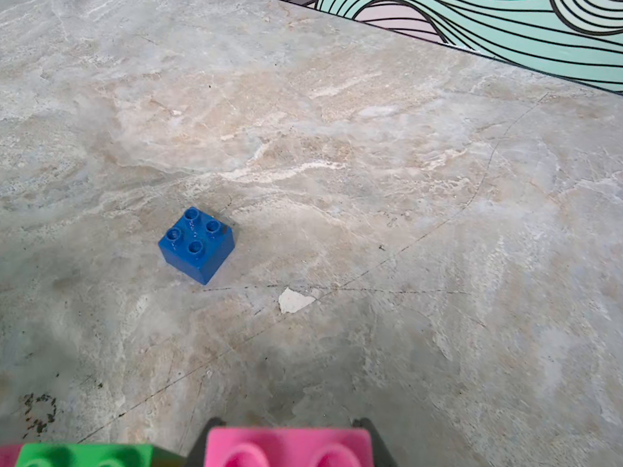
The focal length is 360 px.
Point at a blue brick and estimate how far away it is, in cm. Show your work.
Position in the image: (195, 246)
Opposite edges: (173, 225), (222, 262)
Span in pixels = √((222 - 173)² + (262 - 225)²) = 61 px
Real span ≈ 3.6 cm
Distance from the camera = focal length × real span / span in pixels = 360 × 3.6 / 61 = 21.2 cm
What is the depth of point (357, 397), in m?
0.18
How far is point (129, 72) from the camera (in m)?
0.34
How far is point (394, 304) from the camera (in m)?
0.21
